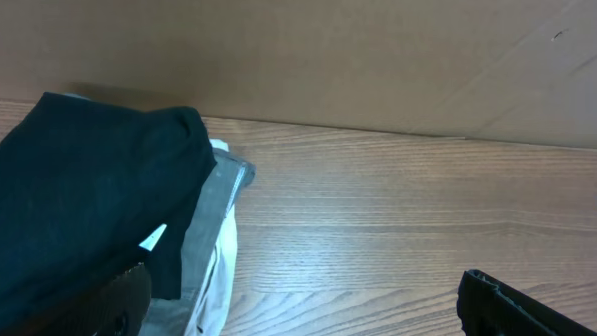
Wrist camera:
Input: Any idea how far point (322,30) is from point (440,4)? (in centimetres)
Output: That's roughly 11.7 centimetres.
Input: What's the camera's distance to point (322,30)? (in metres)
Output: Roughly 0.338 metres.
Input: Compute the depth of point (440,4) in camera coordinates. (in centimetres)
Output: Around 30.9 centimetres.
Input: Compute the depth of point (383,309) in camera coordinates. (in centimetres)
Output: I'd say 45.5 centimetres.
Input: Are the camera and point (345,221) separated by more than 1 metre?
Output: No
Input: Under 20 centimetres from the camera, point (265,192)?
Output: No
